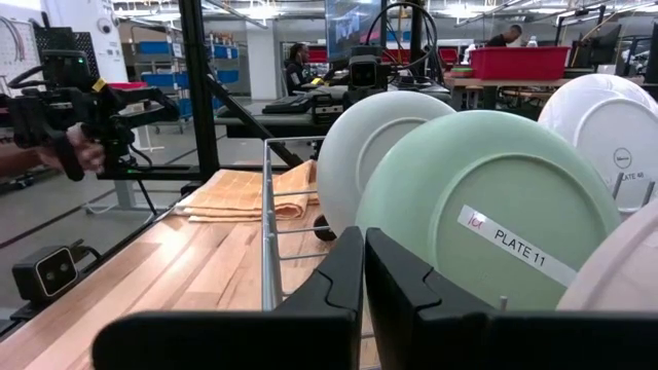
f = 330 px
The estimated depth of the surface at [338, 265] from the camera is 7.7 cm.
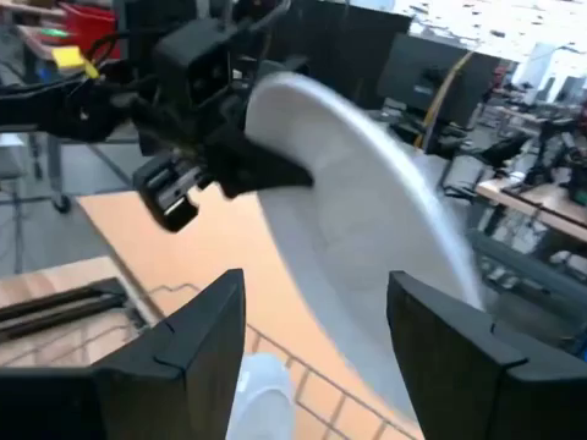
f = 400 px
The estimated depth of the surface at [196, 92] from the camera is 31.1 cm.
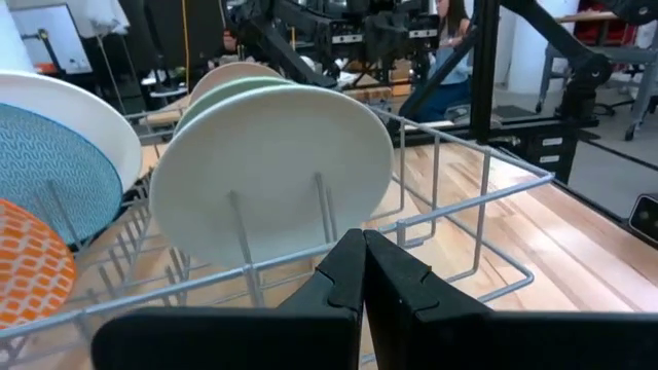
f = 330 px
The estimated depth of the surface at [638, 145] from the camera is 230.6 cm.
